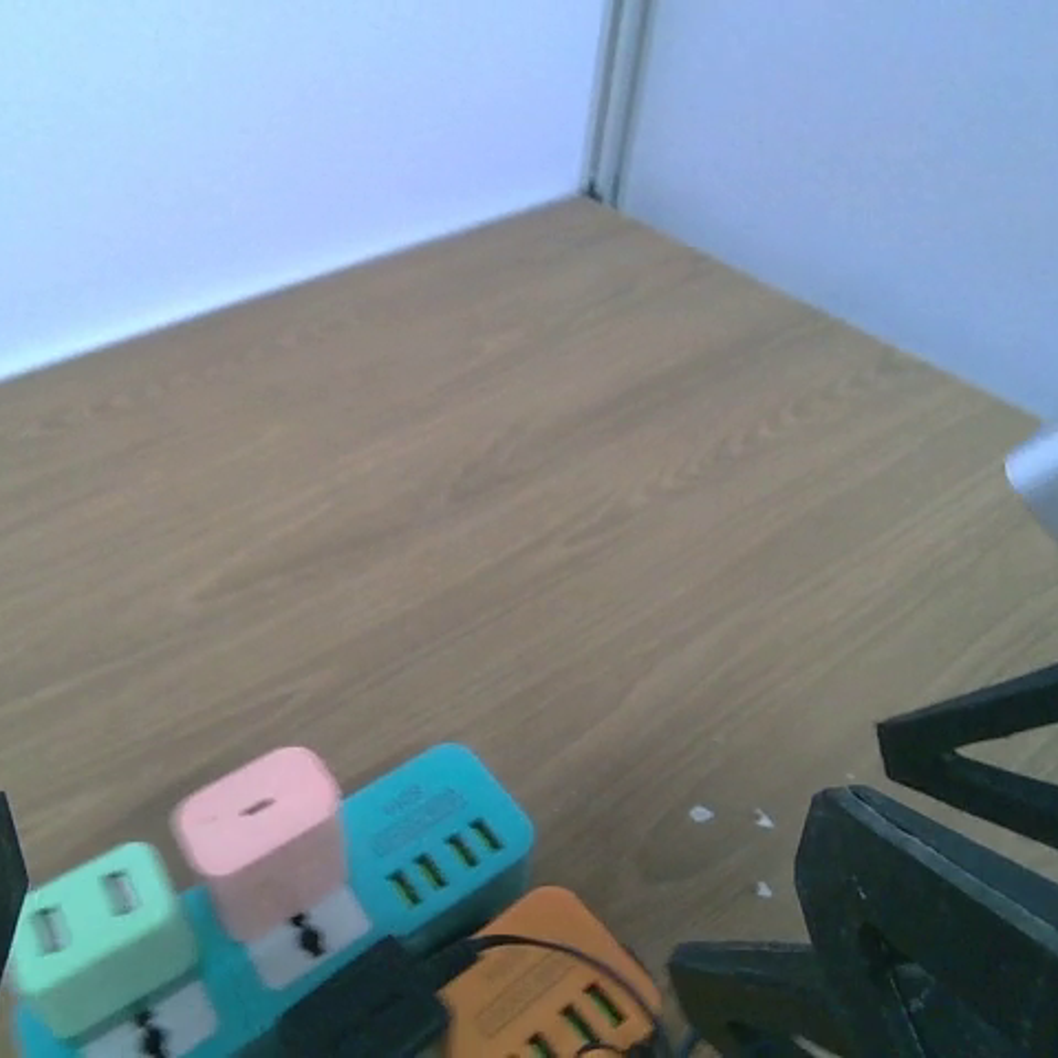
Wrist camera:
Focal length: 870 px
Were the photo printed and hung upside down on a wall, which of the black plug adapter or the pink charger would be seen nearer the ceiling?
the black plug adapter
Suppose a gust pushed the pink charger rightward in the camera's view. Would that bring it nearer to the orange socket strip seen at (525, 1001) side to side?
yes
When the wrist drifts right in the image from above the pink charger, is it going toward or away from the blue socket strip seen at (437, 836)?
toward
